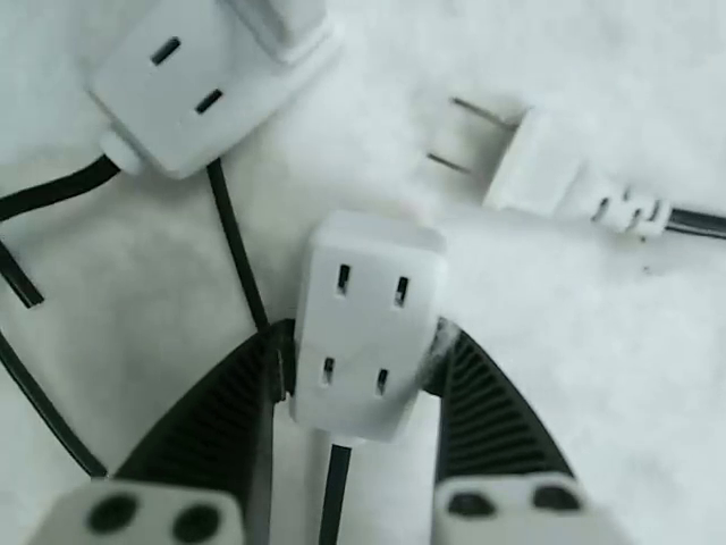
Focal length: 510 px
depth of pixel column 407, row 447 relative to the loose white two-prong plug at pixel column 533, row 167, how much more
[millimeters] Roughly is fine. 29
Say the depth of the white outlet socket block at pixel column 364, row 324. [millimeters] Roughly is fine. 116
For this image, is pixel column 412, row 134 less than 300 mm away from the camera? yes
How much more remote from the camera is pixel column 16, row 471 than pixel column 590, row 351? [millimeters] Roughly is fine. 39
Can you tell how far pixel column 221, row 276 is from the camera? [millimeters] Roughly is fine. 138
